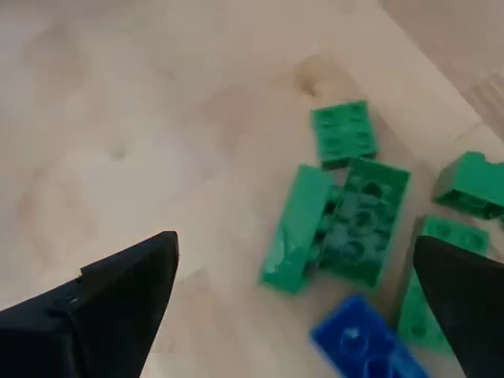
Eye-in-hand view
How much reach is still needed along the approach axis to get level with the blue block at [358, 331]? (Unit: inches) about 1.4 inches
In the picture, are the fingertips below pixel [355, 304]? no
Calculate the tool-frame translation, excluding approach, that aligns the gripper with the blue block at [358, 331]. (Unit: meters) 0.033 meters to the right, 0.065 meters down
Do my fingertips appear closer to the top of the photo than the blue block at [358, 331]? yes
